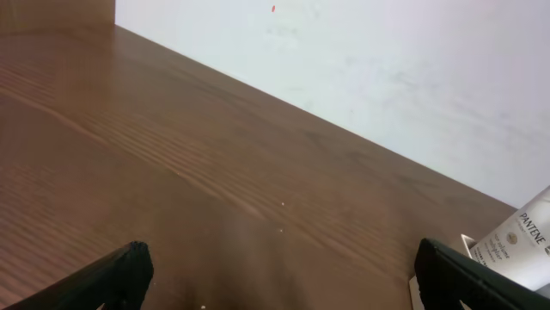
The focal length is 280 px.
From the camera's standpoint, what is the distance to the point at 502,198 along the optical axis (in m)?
0.592

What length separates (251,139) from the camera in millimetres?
456

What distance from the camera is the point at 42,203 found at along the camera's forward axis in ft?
0.831

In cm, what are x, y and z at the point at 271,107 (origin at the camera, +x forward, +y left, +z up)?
(57.3, 1.2, 9.9)

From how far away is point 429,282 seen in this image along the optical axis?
3.09 inches

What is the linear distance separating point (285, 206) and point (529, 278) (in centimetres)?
23.7

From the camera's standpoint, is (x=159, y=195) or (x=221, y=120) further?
(x=221, y=120)

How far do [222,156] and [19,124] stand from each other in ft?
0.770

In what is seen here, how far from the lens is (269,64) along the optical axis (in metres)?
0.581

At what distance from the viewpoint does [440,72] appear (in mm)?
503

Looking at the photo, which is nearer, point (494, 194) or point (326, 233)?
point (326, 233)

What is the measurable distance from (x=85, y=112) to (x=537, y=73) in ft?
2.317

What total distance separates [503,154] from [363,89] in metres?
0.302

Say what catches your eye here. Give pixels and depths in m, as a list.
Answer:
- tube (520,245): 0.222 m

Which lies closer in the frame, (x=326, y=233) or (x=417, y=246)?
(x=326, y=233)

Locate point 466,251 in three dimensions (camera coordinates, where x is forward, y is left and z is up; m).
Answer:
(0.259, -0.177, -0.090)

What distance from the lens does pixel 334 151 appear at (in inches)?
20.31

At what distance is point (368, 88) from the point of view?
1.809ft
